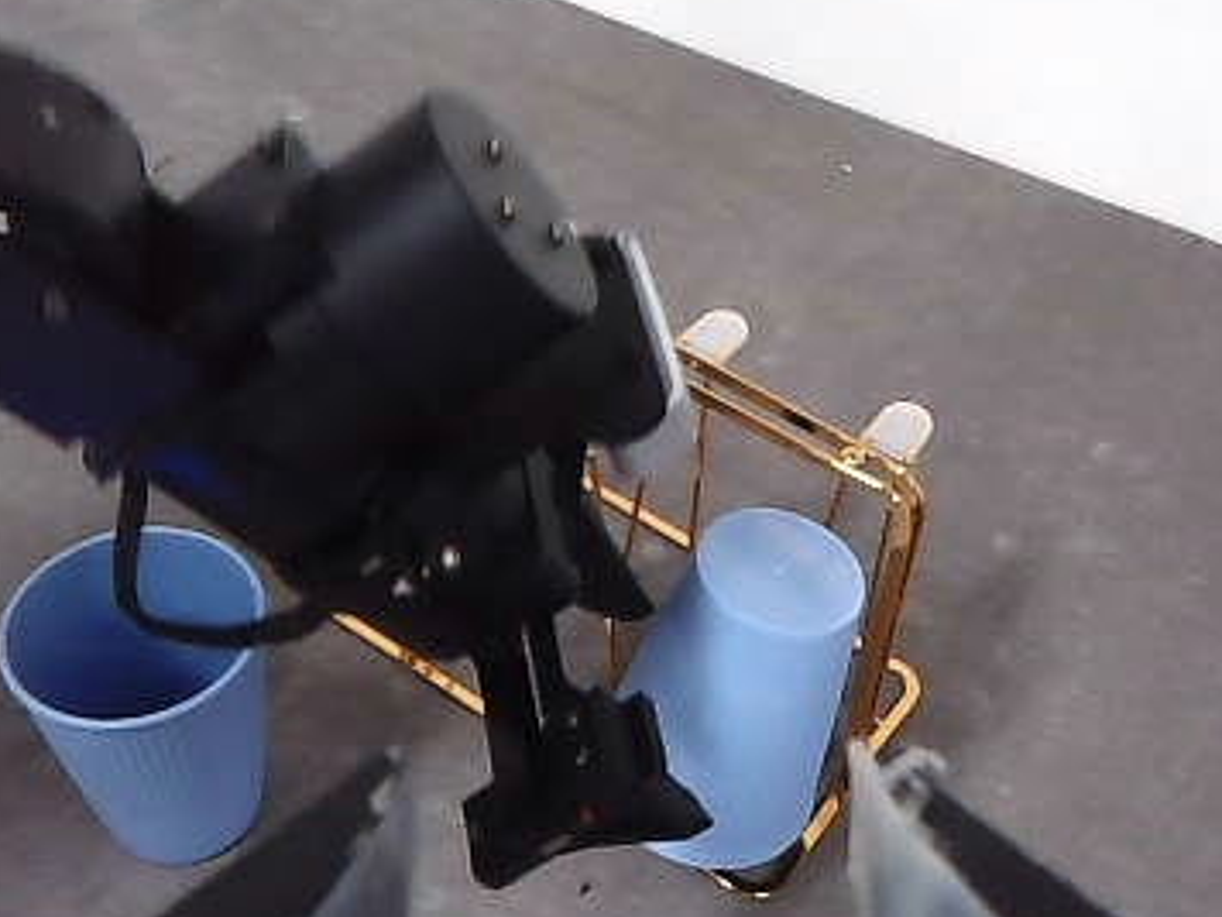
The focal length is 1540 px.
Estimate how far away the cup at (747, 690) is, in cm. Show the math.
Physical span ≈ 6.7 cm
Opposite edges: (636, 661), (835, 713)
Span in the image = √((835 - 636)² + (713 - 661)²) = 206 px
Depth = focal length × physical span / span in the image = 1540 × 6.7 / 206 = 50.1 cm
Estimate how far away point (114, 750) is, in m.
0.49
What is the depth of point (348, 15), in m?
0.95
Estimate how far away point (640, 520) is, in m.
0.68
